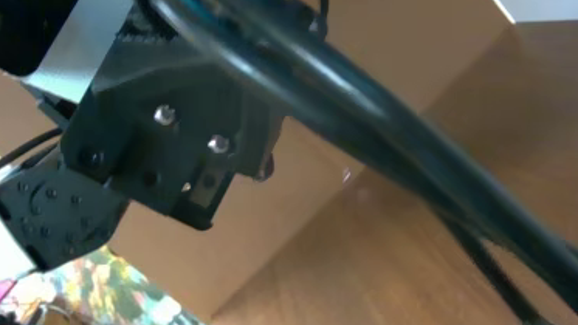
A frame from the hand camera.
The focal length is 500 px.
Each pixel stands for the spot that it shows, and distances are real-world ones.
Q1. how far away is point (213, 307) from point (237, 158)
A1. 85.0cm

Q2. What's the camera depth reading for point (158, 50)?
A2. 14.8cm

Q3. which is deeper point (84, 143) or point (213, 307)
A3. point (213, 307)

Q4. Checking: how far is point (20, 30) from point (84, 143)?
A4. 4.3cm

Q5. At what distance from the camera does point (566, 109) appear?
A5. 66.1cm

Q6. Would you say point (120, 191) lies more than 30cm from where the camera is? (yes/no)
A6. no

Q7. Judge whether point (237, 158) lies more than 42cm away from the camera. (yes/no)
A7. no

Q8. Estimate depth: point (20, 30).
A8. 16.4cm

